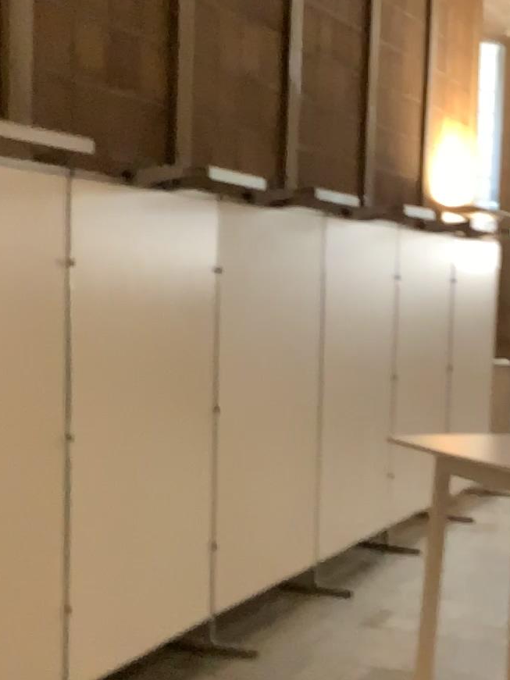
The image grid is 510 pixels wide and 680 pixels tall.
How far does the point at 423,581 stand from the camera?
3.13m

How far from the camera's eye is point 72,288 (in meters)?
4.26

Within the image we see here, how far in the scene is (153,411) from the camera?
4.76 meters

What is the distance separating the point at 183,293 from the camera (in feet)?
16.1

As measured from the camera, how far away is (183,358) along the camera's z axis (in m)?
4.92

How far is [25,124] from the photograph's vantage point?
14.2 feet
